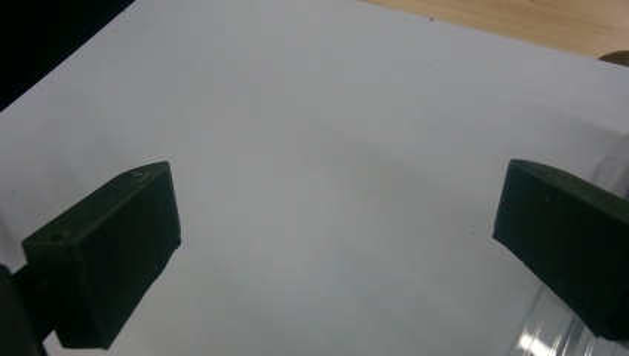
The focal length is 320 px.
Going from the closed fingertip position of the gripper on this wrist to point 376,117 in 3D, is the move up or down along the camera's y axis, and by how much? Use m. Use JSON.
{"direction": "up", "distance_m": 0.054}

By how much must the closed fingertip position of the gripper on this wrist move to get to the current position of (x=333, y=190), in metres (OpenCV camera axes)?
(0.005, 0.003, 0.123)

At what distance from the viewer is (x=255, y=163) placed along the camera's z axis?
0.266 metres

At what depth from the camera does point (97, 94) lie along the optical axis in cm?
37.3

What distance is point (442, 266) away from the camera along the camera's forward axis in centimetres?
19.2

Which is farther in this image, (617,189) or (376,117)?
(376,117)

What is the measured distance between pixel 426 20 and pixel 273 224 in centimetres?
22.8

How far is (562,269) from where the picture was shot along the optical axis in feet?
0.232

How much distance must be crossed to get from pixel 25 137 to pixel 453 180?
456mm

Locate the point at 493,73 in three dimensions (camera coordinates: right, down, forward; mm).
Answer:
(138, -80, 246)

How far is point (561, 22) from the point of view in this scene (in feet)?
0.913

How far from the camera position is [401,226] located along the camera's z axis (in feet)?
0.688

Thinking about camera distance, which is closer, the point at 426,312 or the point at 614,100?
the point at 426,312

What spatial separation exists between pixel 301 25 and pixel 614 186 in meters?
0.289

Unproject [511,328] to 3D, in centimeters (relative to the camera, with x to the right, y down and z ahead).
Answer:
(10.4, 7.9, 16.8)

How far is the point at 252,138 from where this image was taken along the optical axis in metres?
0.279

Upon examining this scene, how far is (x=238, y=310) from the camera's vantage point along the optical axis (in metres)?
0.211

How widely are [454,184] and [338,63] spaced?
0.154 metres

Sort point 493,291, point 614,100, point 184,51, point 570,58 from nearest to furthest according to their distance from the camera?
point 493,291, point 614,100, point 570,58, point 184,51

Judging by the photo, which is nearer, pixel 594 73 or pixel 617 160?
pixel 617 160

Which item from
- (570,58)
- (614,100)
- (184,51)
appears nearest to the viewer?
(614,100)

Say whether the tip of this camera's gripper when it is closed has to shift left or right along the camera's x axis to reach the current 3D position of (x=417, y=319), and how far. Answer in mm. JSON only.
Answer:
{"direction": "right", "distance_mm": 50}

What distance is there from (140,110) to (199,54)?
8.9 cm

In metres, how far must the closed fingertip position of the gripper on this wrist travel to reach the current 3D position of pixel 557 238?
0.062

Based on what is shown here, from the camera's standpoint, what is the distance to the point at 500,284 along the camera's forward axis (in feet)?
0.588

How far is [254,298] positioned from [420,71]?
217 mm

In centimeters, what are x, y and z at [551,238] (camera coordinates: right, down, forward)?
(5.4, 1.4, 7.3)
